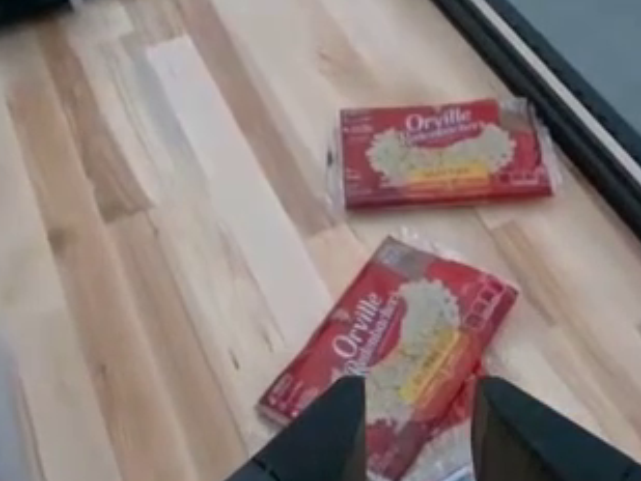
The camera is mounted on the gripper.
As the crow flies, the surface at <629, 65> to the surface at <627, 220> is 184.4 cm.
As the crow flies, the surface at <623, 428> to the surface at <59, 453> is 36.8 cm.
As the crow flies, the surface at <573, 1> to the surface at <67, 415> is 234.2 cm.
